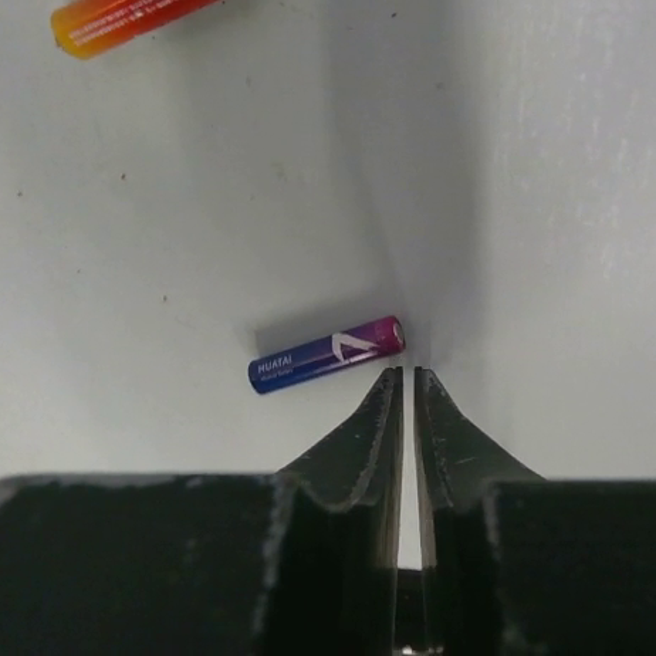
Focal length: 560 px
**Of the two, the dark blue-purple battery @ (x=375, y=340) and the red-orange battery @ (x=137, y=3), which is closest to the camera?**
The red-orange battery.

